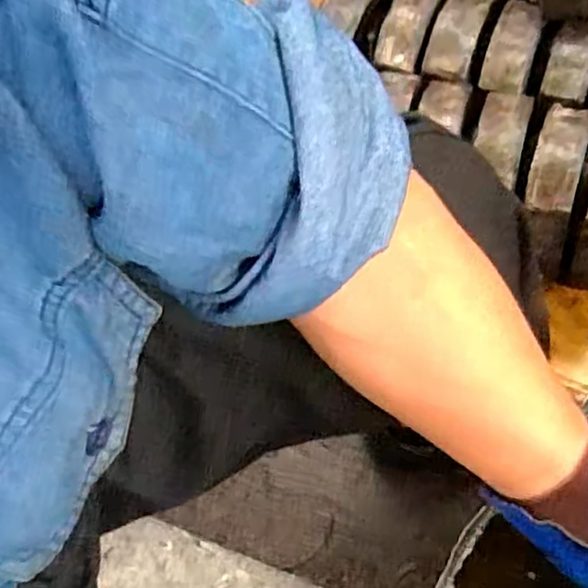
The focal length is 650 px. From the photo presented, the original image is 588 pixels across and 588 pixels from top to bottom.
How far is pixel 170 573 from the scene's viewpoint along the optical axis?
827 millimetres

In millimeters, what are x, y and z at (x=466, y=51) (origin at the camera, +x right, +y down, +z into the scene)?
(243, -313, 945)

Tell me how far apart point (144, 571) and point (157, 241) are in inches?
28.68

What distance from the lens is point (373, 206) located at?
272mm

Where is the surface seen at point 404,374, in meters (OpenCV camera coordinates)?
(0.055, 0.042, 0.314)

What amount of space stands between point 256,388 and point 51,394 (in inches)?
7.09

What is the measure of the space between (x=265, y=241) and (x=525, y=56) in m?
0.787

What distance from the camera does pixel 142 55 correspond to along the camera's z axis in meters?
0.218

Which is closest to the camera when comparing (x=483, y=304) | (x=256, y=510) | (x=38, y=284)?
(x=38, y=284)

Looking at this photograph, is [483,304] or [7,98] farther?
[483,304]

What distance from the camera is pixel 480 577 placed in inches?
18.14

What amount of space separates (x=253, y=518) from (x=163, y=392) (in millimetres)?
471

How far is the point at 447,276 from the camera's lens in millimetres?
298

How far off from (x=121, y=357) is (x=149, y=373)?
135 millimetres

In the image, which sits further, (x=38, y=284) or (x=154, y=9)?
(x=38, y=284)

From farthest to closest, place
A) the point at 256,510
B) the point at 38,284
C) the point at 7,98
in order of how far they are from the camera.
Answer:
the point at 256,510 → the point at 38,284 → the point at 7,98

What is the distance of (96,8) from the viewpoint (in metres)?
0.204

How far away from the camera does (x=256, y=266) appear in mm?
279

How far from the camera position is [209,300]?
0.303 meters

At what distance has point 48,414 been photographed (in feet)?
0.858

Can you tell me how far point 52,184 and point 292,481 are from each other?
681mm

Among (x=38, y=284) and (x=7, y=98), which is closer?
(x=7, y=98)

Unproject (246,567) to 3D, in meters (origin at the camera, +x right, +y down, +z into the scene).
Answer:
(-0.060, 0.354, 0.795)
